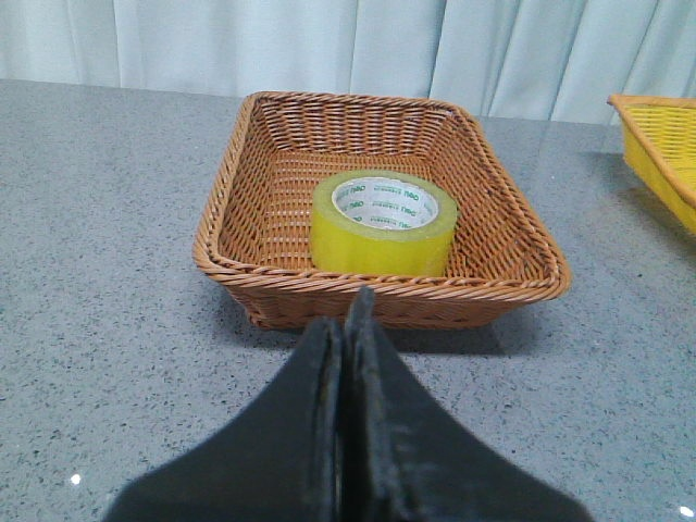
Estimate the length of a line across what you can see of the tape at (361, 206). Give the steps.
Actual size: about 10.3 cm
Opposite edges: (312, 219), (454, 225)
Apparent size = sqrt((454 - 312)^2 + (225 - 219)^2) = 142 px
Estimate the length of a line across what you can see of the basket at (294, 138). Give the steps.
Actual size: about 24.3 cm
Opposite edges: (204, 210), (532, 210)
Apparent size = 532 - 204 = 328 px
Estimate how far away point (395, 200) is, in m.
0.441
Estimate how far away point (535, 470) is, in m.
0.297
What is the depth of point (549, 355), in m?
0.374
